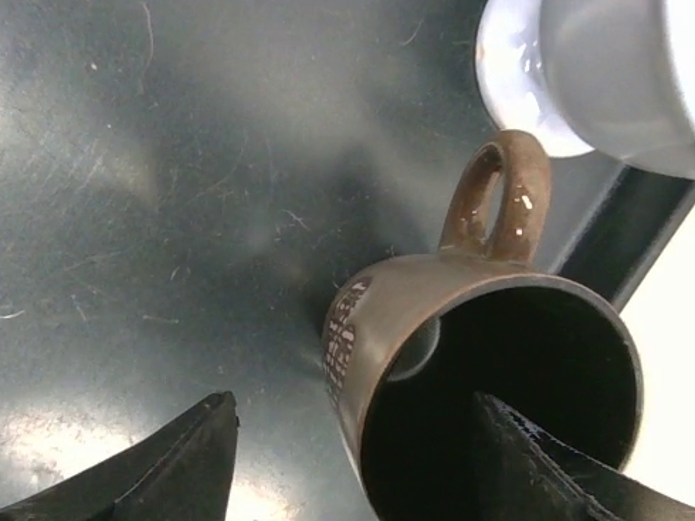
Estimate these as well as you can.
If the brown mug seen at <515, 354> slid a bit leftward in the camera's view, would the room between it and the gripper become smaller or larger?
Smaller
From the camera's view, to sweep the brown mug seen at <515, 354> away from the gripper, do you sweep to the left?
No
